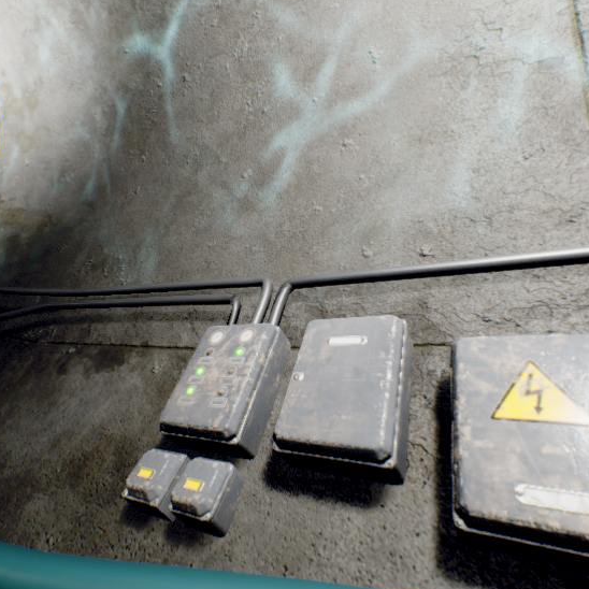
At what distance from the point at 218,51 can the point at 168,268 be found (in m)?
1.23

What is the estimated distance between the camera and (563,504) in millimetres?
533

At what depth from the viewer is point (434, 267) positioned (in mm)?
1058

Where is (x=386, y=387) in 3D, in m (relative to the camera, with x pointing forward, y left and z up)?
(0.79, -0.21, -0.21)

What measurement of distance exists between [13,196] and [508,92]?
3.18 metres

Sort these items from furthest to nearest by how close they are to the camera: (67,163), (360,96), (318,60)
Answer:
(67,163), (318,60), (360,96)

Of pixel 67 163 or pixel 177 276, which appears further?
pixel 67 163

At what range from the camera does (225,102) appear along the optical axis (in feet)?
6.25

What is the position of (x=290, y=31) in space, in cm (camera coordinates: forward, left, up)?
(173, 2, 129)

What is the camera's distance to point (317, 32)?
1.66m

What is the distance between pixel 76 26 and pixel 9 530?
288 centimetres

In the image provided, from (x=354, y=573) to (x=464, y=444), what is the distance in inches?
13.4

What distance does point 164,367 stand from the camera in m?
1.38

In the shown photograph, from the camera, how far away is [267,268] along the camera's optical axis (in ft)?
4.84

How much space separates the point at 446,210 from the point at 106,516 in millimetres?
1447

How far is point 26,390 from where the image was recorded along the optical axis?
159cm

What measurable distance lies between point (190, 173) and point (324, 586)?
6.31 ft

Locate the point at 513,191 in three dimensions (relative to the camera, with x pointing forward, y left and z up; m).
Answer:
(1.13, -0.69, 0.32)

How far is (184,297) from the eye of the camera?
4.82ft

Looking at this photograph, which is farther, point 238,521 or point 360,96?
point 360,96

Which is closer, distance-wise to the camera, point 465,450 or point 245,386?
point 465,450

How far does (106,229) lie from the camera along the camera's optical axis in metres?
2.16

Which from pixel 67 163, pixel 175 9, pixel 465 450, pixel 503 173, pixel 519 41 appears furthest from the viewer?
pixel 67 163
